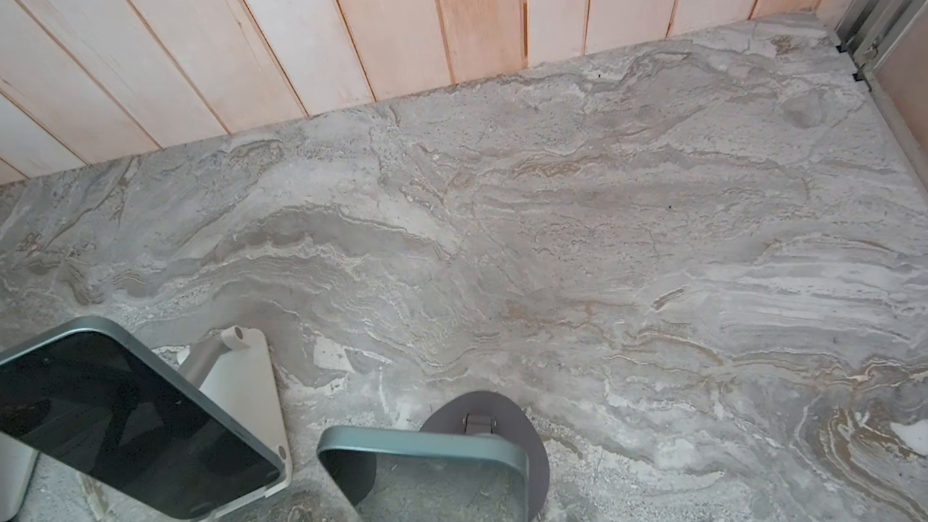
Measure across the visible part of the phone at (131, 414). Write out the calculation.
Real size ≈ 14.7 cm
Endpoints: (6, 350), (268, 485)
Size in pixels = √((268 − 6)² + (485 − 350)²) = 295 px
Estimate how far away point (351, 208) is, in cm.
37.5
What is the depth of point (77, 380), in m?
0.197
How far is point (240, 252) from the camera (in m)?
0.376
